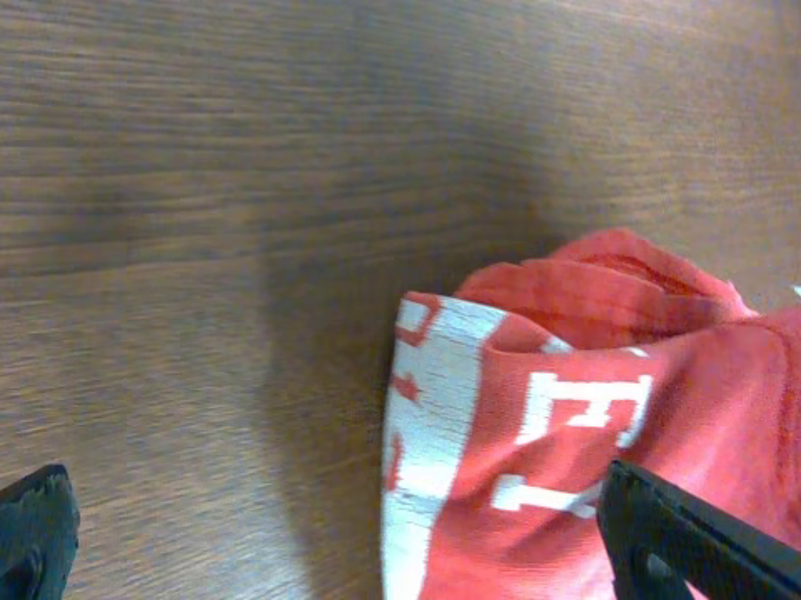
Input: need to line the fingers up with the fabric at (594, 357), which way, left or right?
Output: Right.
